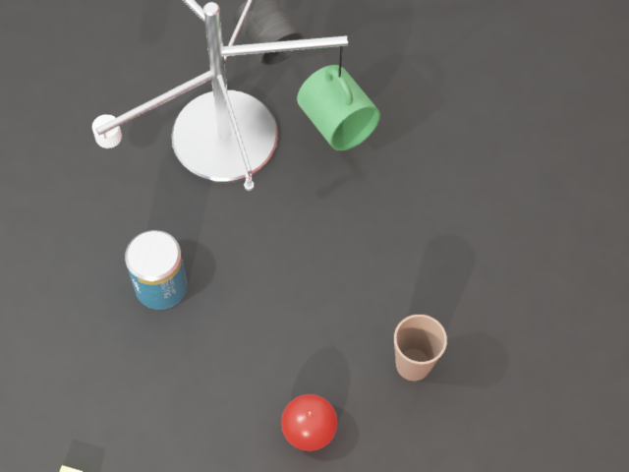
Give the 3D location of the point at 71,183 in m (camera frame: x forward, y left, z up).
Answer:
(1.688, 0.359, 0.078)

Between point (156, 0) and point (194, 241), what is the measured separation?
435 mm

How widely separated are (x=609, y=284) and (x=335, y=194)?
0.41 metres

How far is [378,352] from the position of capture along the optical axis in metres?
1.58

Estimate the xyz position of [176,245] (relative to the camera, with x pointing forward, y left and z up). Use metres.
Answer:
(1.525, 0.184, -0.012)

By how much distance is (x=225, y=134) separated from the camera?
1.70m

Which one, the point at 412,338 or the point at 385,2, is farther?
the point at 385,2

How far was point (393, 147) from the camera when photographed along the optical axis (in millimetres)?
1723

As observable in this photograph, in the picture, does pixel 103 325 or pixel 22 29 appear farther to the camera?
pixel 22 29

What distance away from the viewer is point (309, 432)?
146.5cm

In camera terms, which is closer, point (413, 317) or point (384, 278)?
point (413, 317)

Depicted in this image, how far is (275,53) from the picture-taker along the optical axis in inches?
65.42

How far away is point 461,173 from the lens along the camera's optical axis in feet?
5.59

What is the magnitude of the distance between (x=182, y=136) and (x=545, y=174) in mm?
546

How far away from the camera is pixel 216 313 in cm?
160.2

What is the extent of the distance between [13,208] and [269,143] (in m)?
0.39

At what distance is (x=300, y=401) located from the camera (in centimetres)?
148.4
